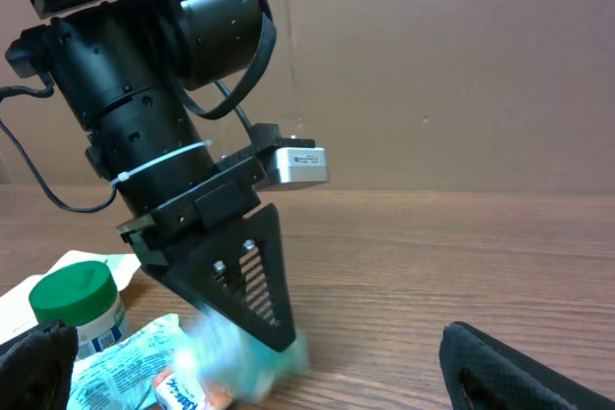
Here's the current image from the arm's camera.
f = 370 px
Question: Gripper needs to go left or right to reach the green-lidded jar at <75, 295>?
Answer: left

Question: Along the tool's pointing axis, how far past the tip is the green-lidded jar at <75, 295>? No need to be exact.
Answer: about 17 centimeters

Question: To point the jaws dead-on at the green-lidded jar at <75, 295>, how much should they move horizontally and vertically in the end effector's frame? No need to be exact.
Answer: 16 centimeters left, 12 centimeters down

